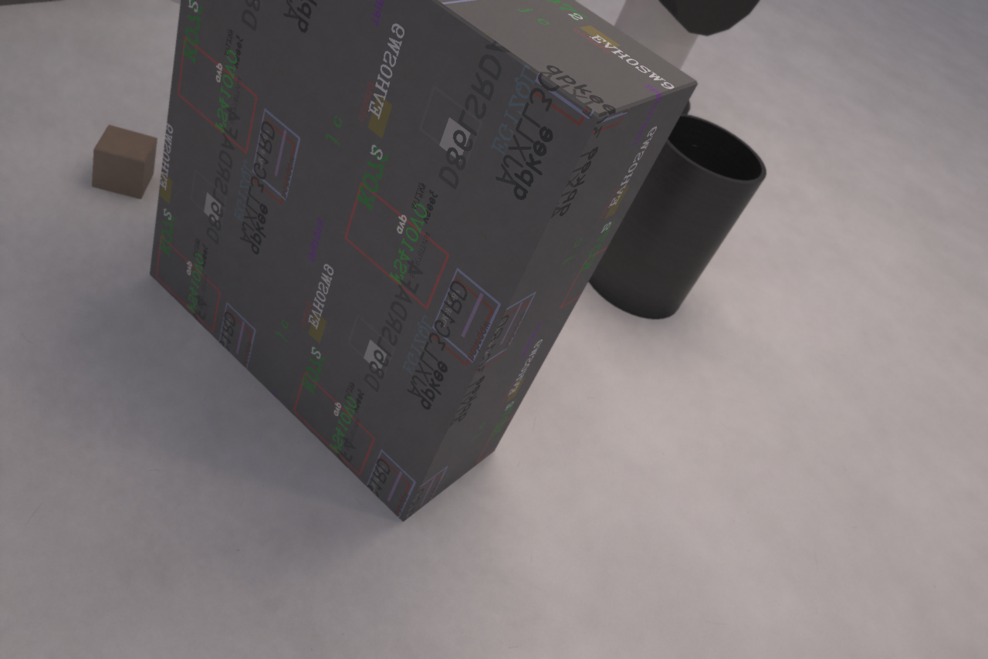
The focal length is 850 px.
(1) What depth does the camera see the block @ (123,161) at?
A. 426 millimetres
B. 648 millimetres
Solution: A
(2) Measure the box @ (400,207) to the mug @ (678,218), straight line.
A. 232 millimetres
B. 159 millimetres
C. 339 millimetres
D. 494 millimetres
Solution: A
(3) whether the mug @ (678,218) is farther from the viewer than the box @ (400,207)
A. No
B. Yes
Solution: B
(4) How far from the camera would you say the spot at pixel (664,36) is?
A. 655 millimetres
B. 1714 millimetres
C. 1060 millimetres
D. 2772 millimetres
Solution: A
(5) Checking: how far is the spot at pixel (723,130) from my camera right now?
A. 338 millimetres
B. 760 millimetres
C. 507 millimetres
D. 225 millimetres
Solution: C
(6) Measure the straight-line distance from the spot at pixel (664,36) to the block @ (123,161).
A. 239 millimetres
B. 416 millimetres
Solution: B
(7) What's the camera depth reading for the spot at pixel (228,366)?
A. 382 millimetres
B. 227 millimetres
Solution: A
